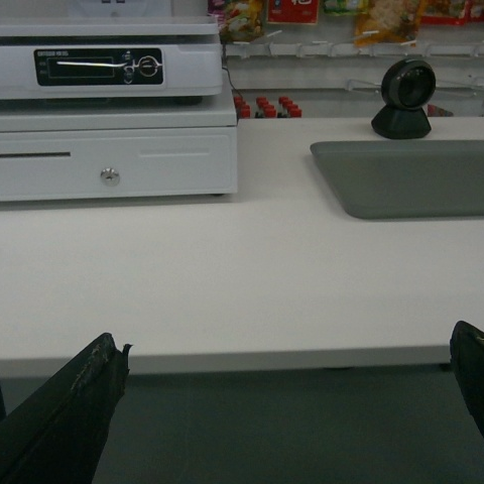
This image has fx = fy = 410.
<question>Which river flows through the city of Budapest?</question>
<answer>The Danube</answer>
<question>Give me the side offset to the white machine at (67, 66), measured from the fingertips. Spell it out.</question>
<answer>one hundred ninety-six millimetres left</answer>
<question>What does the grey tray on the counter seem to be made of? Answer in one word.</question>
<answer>Plastic</answer>
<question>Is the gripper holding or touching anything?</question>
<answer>No, the gripper is open and isn't holding or touching anything.</answer>
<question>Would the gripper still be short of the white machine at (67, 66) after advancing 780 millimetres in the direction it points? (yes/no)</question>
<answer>no</answer>
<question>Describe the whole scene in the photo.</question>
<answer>A white counter fills most of the view, with a white machine on top of a white drawer unit with a lock at the left. A grey tray and a round black device on a stand are at the right. Behind the counter, colourful packaged goods hang on a rack, and the dark tips of a gripper show at the bottom corners.</answer>
